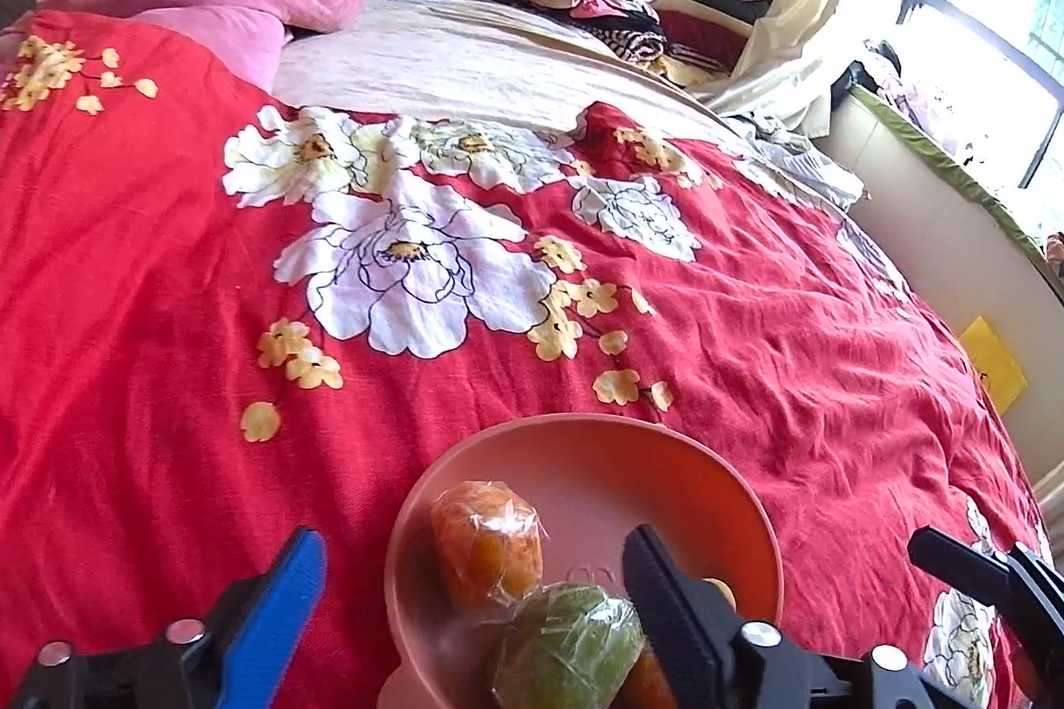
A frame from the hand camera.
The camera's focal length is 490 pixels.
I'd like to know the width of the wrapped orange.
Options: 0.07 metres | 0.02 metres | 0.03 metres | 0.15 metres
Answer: 0.03 metres
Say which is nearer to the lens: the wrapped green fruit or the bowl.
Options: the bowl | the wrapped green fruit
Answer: the wrapped green fruit
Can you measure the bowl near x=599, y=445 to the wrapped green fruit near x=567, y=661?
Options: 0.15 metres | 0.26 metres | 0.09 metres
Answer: 0.09 metres
